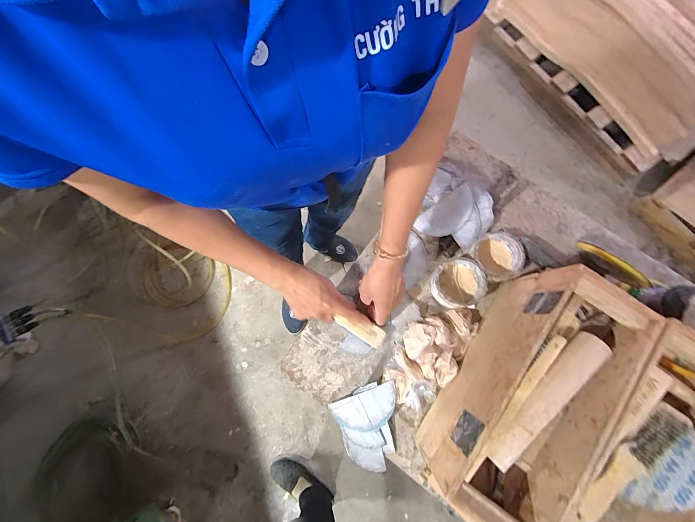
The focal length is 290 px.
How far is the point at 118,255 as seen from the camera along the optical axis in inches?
46.40

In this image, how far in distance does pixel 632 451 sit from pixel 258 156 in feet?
1.731

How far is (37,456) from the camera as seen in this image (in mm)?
983

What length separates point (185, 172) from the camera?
0.689 feet

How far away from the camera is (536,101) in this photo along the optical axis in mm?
1295

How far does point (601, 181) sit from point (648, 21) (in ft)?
1.877

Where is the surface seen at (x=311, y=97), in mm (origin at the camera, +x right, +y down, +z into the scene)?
(-22, -99, 179)

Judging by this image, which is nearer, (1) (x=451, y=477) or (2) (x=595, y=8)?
(1) (x=451, y=477)

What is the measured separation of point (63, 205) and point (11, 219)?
289 millimetres

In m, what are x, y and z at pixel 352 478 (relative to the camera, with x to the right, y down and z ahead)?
(0.018, 0.767, 1.035)

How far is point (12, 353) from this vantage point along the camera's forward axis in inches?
42.06

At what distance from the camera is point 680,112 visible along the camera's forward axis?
1053 mm

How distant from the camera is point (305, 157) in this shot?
22.2cm

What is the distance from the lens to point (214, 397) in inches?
43.24

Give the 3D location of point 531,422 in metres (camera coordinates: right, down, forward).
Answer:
(0.218, 0.191, 0.348)

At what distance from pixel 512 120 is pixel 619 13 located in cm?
47.7

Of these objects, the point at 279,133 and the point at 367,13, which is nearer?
the point at 367,13

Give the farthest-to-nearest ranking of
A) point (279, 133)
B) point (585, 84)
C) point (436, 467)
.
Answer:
point (585, 84) → point (436, 467) → point (279, 133)

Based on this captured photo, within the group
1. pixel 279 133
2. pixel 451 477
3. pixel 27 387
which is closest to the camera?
pixel 279 133

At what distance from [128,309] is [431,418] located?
1.182 m

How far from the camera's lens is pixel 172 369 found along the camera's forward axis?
1130 millimetres

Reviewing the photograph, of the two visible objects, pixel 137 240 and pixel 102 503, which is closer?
pixel 102 503

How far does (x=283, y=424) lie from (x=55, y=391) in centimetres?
86.0
